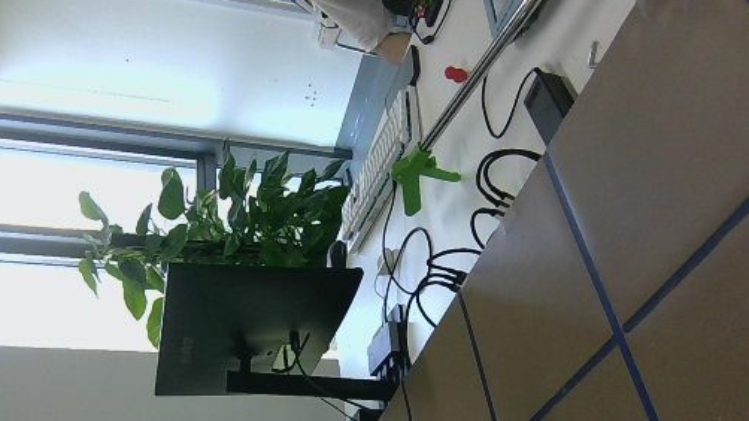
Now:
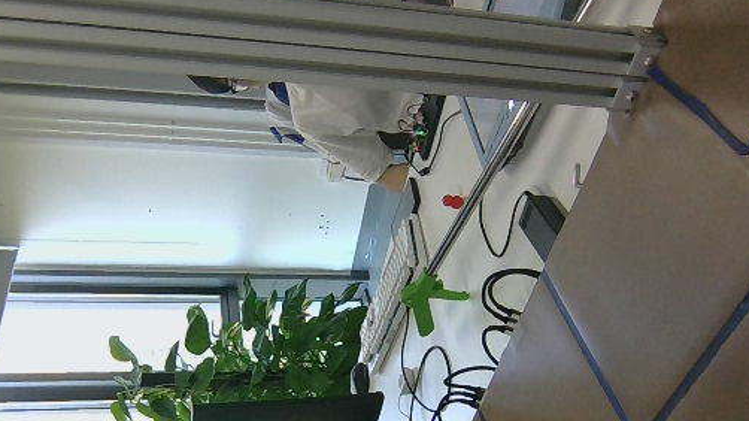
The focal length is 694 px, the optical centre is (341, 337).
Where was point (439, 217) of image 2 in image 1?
[438, 90]
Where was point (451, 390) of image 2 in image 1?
[431, 272]
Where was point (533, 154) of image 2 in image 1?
[548, 28]
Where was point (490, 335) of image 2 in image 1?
[479, 218]
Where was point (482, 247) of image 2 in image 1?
[481, 126]
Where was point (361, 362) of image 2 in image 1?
[340, 239]
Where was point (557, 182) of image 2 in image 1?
[570, 61]
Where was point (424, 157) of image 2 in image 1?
[429, 23]
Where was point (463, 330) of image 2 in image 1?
[450, 213]
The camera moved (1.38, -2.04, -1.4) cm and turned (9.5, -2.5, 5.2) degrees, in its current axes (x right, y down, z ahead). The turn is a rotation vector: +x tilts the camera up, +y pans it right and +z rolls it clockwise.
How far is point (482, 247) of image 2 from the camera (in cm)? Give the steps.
Same point in image 1: (481, 126)
Lens distortion: small
Without the rotation = (481, 126) rotated by (-9.5, 2.5, -5.2) degrees = (493, 233)
Disparity in y = 233 - 247 = -14 px
Pixels from centre = 233 - 337 = -104 px
Depth = (focal length × move down - pixels from centre × move ahead) / disparity = (694 × (-2.04) - (-104) × (-1.4)) / (-14) = (-1415.76 - 145.6) / (-14) = -1561.36 / (-14) = 111.5 cm
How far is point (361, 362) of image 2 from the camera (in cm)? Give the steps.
Same point in image 1: (340, 239)
Lens distortion: small
Without the rotation = (340, 239) rotated by (-9.5, 2.5, -5.2) degrees = (367, 354)
Disparity in y = 354 - 362 = -8 px, too small to triangulate
Estimated depth ≈ 178.0 cm
